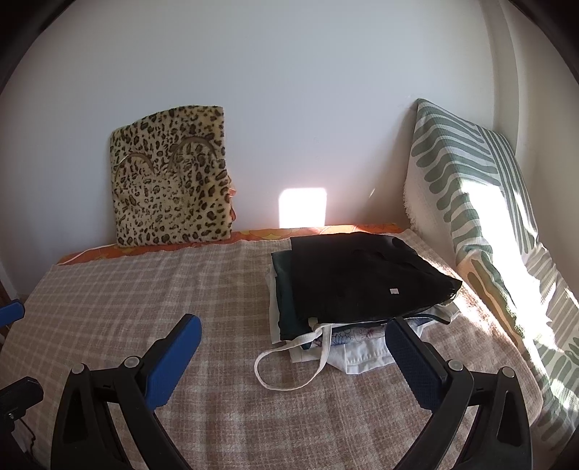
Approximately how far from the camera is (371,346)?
26.5cm

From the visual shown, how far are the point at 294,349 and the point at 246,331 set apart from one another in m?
0.08

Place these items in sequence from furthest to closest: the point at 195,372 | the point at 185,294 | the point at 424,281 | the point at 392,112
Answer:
the point at 392,112 → the point at 185,294 → the point at 424,281 → the point at 195,372

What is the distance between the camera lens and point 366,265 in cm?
33.3

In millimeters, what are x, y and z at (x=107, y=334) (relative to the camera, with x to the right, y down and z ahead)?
(-322, 145, 270)

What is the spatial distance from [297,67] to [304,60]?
31mm

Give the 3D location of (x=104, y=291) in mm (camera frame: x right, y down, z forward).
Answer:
(-415, 87, 360)

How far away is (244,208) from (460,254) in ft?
2.01

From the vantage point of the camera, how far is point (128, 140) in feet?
1.42

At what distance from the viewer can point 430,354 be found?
0.08m

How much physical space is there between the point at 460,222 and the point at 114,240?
1088mm

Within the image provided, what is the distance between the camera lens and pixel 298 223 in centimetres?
71.0

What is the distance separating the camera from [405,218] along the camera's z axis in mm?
730

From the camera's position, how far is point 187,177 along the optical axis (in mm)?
495

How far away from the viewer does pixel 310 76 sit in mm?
464

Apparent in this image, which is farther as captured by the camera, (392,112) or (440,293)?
(392,112)

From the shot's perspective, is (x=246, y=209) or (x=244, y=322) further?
(x=246, y=209)

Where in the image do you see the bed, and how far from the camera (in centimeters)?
(145, 289), 37.7 centimeters
